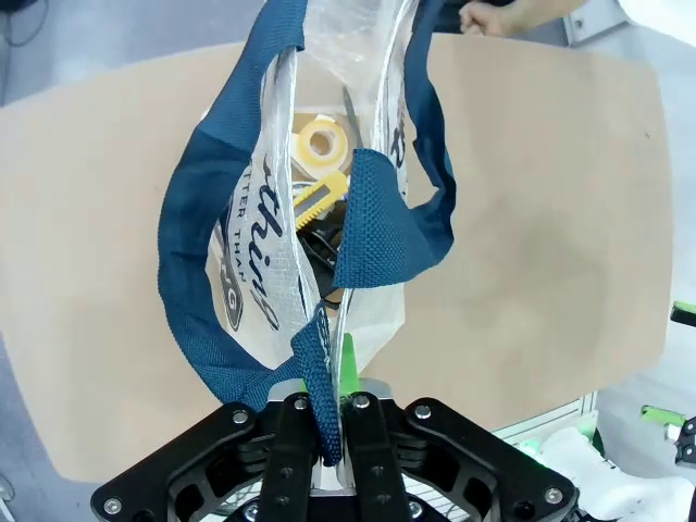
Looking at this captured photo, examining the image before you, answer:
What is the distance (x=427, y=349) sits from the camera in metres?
0.538

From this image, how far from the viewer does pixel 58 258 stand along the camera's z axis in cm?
42.9

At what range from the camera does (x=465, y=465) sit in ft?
0.298

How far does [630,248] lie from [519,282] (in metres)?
0.273

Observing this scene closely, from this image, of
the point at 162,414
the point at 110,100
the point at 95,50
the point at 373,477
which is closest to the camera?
the point at 373,477

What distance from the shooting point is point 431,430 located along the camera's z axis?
102mm

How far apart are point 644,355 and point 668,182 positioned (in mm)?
363

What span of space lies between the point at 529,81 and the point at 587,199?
21.4 centimetres

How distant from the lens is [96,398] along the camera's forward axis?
463mm

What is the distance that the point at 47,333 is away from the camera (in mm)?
438

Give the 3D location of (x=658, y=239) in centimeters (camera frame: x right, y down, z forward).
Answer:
(63.4, -5.8, 60.1)

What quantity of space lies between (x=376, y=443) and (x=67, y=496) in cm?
215.8

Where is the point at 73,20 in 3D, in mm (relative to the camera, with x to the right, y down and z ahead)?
(-1051, -984, 1070)

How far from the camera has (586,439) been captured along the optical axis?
779 millimetres

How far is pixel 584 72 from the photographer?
0.516 m

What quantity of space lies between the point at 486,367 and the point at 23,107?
0.778m

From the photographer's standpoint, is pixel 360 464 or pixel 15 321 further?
pixel 15 321

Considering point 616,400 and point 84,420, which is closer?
point 84,420

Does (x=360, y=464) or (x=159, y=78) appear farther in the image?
(x=159, y=78)

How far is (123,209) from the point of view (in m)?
0.438

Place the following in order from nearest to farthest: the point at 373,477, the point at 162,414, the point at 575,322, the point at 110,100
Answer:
the point at 373,477 < the point at 110,100 < the point at 162,414 < the point at 575,322

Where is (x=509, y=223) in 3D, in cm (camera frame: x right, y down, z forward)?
(24.4, -6.6, 52.8)

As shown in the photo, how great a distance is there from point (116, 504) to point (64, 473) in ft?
2.021
